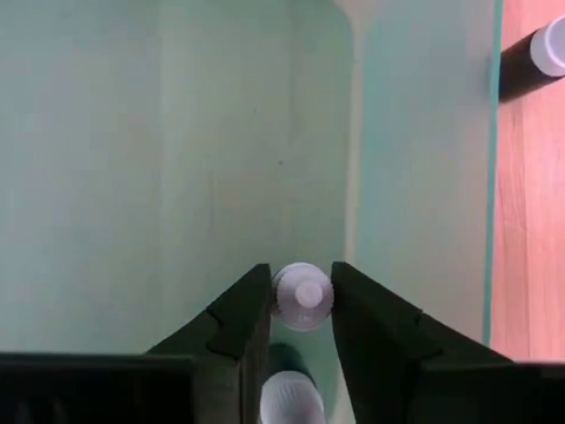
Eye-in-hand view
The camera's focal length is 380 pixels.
The distance from the camera to the white cap at (558, 47) is 126 mm.
The point at (54, 156) is at a depth of 128 mm.
Measured from the camera, the point at (381, 108) is 150 mm away.
